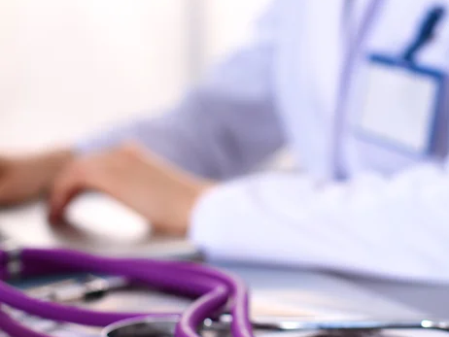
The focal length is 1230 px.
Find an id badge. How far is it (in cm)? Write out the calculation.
Position in the image: (398, 105)
Endpoints: (365, 61), (436, 152)
Size in pixels = √((436 - 365)² + (152 - 61)²) = 115 px
Real size ≈ 10.3 cm
Distance from the camera = focal length × real size / size in pixels = 1230 × 10.3 / 115 = 110.2 cm
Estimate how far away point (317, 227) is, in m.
0.923
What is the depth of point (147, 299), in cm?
81.5
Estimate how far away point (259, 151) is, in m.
1.467
